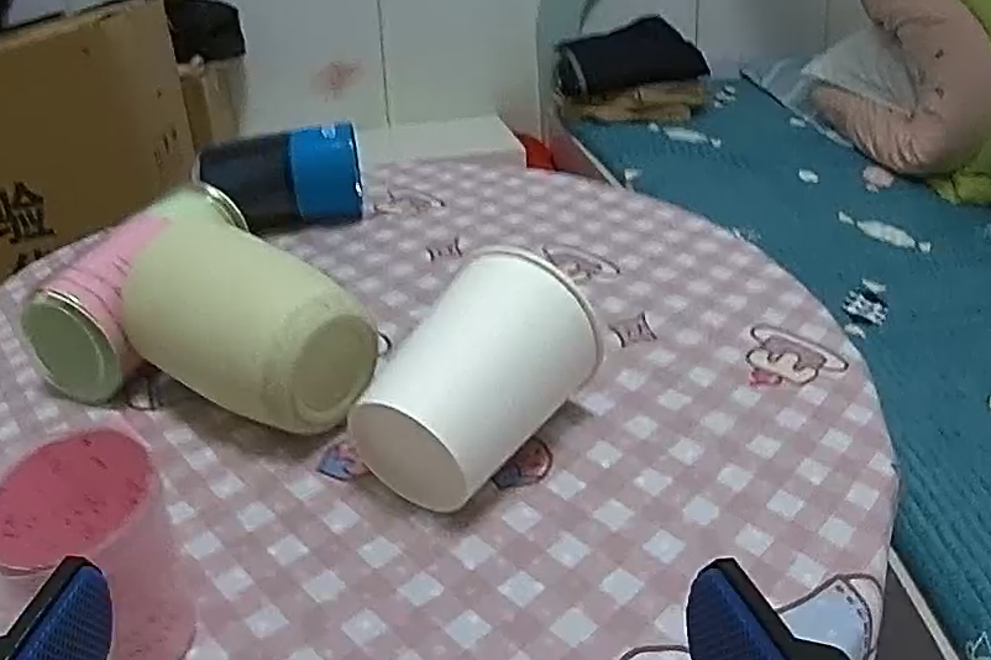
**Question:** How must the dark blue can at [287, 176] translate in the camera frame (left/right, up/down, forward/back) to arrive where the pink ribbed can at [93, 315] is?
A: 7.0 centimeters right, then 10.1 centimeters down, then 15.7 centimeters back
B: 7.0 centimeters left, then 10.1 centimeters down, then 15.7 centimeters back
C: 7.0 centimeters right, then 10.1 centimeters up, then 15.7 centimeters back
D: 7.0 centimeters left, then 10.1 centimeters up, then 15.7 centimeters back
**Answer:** B

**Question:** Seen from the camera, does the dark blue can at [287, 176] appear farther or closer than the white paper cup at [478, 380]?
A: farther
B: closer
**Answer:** A

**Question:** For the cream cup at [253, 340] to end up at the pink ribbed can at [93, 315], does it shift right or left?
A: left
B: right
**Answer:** A

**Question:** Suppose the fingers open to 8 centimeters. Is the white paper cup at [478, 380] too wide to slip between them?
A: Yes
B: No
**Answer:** B

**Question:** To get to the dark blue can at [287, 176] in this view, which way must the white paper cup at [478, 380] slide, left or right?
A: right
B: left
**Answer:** B

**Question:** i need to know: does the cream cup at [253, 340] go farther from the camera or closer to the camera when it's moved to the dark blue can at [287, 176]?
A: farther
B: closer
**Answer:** A

